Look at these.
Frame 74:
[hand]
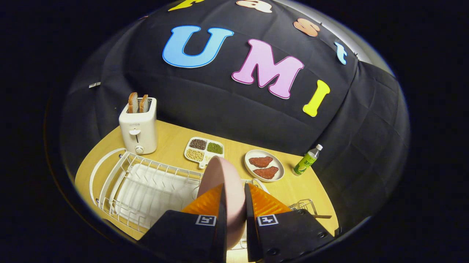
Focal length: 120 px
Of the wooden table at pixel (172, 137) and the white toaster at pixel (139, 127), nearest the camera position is the white toaster.
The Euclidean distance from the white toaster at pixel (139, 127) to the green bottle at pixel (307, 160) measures 65.9 centimeters.
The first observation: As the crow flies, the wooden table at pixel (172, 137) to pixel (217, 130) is 24.7 centimeters.
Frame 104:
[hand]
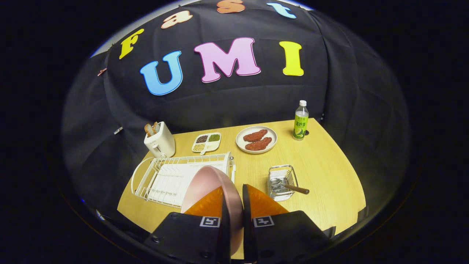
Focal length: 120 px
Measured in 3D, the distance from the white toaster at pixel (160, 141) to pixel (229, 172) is 37.8 centimeters.
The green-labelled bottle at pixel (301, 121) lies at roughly 45.1 centimeters from the camera.
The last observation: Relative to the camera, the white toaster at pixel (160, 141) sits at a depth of 49.6 centimeters.
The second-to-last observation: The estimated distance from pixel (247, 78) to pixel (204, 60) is 21.4 centimeters.
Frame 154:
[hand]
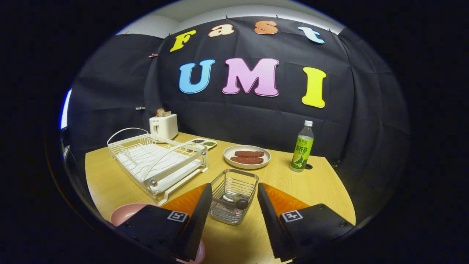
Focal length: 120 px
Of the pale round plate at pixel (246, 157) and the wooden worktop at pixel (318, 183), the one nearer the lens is the wooden worktop.
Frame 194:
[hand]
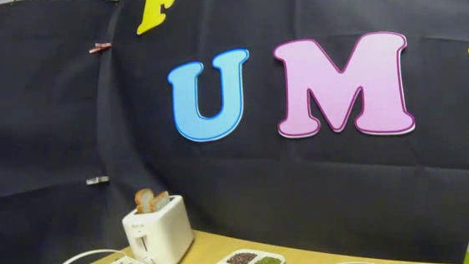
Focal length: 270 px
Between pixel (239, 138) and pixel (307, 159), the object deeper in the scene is pixel (239, 138).
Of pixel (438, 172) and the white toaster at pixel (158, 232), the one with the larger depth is the white toaster at pixel (158, 232).
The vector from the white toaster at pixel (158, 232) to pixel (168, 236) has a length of 3.3 centimeters.
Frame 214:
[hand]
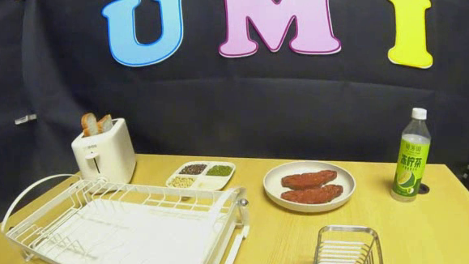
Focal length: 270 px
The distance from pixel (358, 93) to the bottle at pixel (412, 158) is 32.0 centimeters.
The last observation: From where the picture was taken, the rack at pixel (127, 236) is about 41.8 centimeters away.
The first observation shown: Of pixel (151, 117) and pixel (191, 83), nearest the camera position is pixel (151, 117).
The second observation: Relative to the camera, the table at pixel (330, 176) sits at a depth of 32.7 centimeters.
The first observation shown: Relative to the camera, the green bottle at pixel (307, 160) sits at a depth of 47.5 centimeters.
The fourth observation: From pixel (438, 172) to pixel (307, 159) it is 32.0 centimeters.
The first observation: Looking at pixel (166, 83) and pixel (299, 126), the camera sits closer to pixel (166, 83).
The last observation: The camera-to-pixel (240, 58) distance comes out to 71.2 centimeters.
